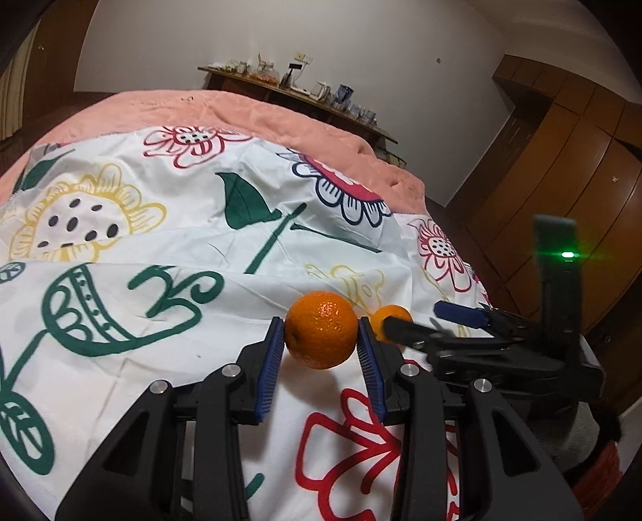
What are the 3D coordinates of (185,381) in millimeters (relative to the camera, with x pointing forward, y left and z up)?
(97, 64, -57)

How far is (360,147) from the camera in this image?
3.222 ft

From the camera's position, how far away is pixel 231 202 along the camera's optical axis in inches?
11.97

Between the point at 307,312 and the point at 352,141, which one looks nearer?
the point at 307,312

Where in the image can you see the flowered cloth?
(161, 241)

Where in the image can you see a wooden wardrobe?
(562, 168)

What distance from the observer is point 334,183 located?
0.372m

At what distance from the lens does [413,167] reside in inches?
111.06

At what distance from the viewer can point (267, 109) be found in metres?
0.807

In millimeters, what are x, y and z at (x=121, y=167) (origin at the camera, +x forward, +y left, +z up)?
(274, 310, 150)

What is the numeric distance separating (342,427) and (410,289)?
0.545 feet

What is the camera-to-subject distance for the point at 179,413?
0.061m

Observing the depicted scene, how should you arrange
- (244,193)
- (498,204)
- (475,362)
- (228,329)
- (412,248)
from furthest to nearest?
(498,204)
(412,248)
(244,193)
(228,329)
(475,362)

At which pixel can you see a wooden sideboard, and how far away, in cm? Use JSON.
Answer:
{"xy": [304, 99], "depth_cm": 181.5}

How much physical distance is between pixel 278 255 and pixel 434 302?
0.181 m

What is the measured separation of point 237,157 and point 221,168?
3.6 cm

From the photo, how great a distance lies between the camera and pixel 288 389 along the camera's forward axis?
5.08 inches

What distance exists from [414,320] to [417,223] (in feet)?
1.154

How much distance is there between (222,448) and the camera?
4.5 cm

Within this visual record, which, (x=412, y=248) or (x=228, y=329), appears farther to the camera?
(x=412, y=248)
